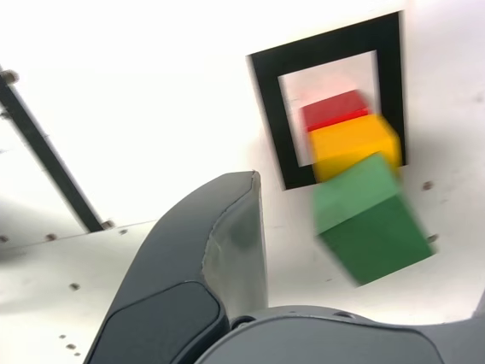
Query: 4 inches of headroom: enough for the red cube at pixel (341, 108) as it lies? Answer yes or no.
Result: yes
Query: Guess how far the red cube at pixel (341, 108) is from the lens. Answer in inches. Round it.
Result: 8 inches
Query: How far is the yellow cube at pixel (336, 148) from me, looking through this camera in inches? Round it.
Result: 7 inches
